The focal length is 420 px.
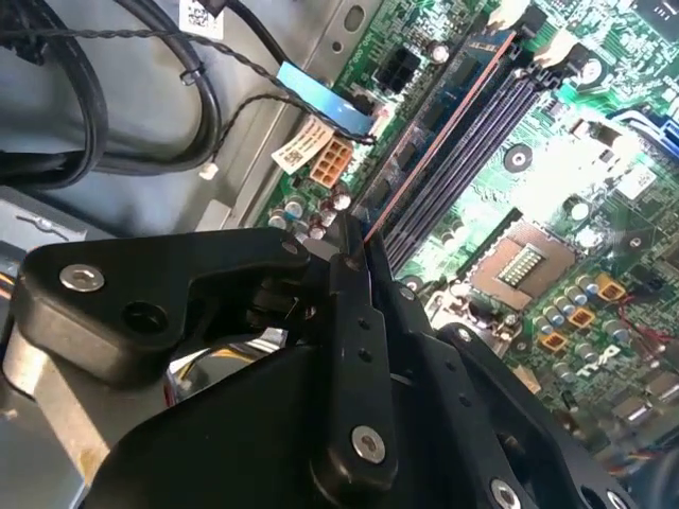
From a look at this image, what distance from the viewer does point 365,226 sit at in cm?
15.5

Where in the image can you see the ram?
(438,137)

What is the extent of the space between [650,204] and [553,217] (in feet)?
0.141

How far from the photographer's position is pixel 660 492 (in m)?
0.191

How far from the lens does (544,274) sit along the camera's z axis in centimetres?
20.1

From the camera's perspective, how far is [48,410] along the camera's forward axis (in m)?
0.066

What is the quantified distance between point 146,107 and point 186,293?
133 millimetres

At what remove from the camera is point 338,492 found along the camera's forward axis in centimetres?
5.8

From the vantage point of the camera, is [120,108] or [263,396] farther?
[120,108]

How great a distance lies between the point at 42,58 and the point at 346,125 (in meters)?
0.123

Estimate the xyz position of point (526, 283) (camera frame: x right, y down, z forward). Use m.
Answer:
(0.092, 0.015, 0.203)

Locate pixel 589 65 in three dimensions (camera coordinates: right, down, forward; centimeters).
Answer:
(9.4, -7.1, 15.6)

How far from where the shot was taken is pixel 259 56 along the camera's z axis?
0.168 metres

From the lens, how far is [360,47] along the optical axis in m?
0.153

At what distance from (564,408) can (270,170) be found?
222 millimetres

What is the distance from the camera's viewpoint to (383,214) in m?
0.152

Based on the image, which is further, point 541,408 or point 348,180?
point 348,180

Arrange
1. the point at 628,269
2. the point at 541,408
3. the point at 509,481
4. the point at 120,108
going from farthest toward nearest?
the point at 628,269 > the point at 120,108 > the point at 541,408 > the point at 509,481
